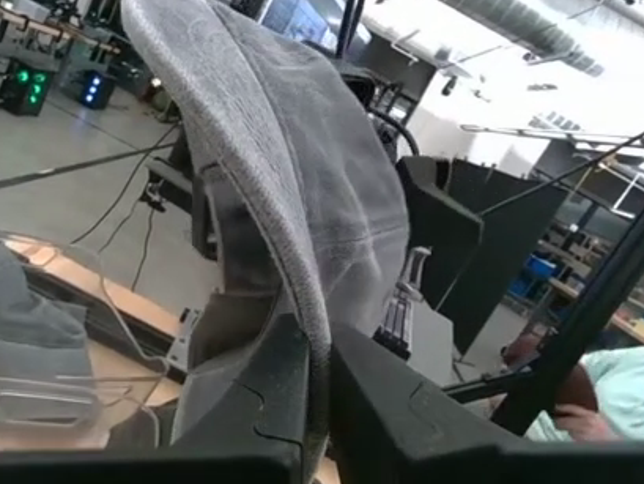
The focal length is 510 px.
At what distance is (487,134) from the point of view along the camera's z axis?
525.9 cm

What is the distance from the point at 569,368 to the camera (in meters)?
0.72

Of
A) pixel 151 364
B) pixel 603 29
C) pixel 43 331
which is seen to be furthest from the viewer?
pixel 603 29

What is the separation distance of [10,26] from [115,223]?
7.094ft

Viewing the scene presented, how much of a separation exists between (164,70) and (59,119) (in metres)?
5.47

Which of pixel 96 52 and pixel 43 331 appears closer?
pixel 43 331

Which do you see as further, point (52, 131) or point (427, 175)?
point (52, 131)

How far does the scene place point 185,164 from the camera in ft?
3.45

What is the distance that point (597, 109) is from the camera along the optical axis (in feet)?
15.86

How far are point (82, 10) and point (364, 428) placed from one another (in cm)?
561.6

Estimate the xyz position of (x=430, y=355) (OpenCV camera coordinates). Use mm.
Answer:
(215, 229, 1063)

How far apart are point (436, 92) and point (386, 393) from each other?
220.75 inches

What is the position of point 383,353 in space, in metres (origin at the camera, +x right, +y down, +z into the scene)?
(0.010, 0.019, 0.087)

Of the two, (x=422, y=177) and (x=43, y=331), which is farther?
(x=43, y=331)

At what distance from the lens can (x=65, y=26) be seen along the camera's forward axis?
437.7 centimetres

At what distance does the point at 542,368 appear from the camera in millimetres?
719

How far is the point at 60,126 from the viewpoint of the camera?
461.6 centimetres

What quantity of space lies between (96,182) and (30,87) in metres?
1.26

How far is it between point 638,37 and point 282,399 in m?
4.95

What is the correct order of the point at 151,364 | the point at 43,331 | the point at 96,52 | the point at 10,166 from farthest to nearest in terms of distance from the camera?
1. the point at 96,52
2. the point at 10,166
3. the point at 151,364
4. the point at 43,331

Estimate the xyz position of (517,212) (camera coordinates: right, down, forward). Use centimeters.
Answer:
(129.2, -20.0, 359.6)

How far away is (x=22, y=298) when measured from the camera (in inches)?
19.83

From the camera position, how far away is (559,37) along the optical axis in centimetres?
425.1
